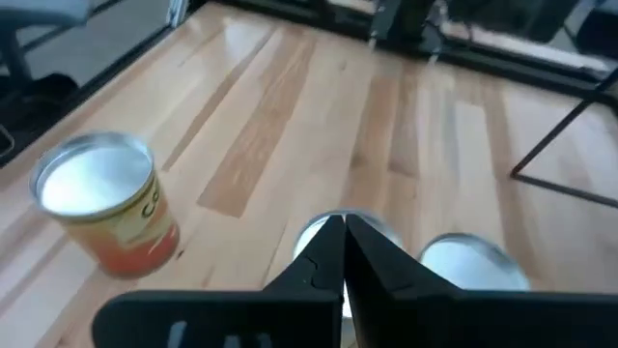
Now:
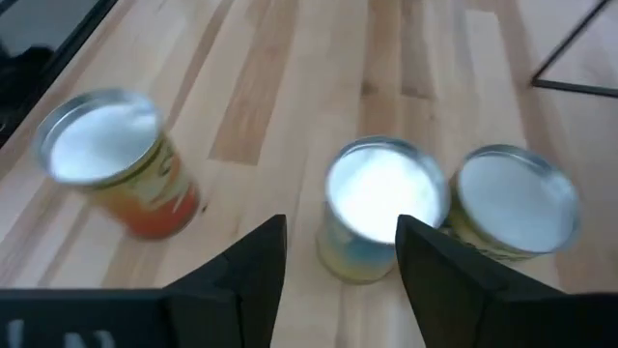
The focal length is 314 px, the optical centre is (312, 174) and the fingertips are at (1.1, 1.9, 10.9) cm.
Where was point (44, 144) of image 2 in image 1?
[41, 174]
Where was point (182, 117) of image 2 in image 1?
[177, 165]
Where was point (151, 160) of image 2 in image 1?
[136, 202]
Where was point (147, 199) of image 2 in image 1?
[125, 238]
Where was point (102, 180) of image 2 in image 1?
[87, 215]
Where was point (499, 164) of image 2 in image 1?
[461, 252]
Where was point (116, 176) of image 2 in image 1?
[100, 213]
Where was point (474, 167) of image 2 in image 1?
[438, 251]
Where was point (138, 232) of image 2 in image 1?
[110, 269]
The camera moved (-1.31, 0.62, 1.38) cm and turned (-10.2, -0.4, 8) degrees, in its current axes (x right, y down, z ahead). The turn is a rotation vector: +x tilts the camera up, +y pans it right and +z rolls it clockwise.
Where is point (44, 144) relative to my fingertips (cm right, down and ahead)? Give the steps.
Match in image 1: (41, 174)
Lens distortion: small
Corrected for the turn = (41, 174) rotated by (10.2, 0.4, -8) degrees = (42, 156)
Disparity in y = 156 - 144 = 12 px
Pixels from centre = 156 - 174 = -18 px
Depth = (focal length * move down - pixels from centre * move ahead) / disparity = (314 * 0.62 - (-18) * 1.38) / 12 = (194.68 - (-24.84)) / 12 = 219.52 / 12 = 18.3 cm
Right of the camera ~ -15.8 cm
Down from the camera ~ -1.8 cm
Offset = (right, down, depth) - fingertips = (-15.8, -1.8, 18.3) - (1.1, 1.9, 10.9) = (-16.9, -3.7, 7.4) cm
If I closed now, would that point be between the fingertips? no
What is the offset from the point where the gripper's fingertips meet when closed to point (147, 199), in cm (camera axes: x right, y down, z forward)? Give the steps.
Match in image 1: (125, 238)
Lens distortion: small
Corrected for the turn = (125, 238) rotated by (10.2, 0.4, -8) degrees = (139, 206)
Disparity in x = 139 - 147 = -8 px, too small to triangulate
Depth by eye ~ 20.2 cm
Right of the camera = (x - centre x) * depth / focal length = (147 - 312) * 20.2 / 314 = -10.6 cm
Down from the camera = (y - centre y) * depth / focal length = (199 - 174) * 20.2 / 314 = 1.6 cm
Offset = (right, down, depth) - fingertips = (-10.6, 1.6, 20.2) - (1.1, 1.9, 10.9) = (-11.7, -0.3, 9.3) cm
If I closed now, would that point be between the fingertips? no
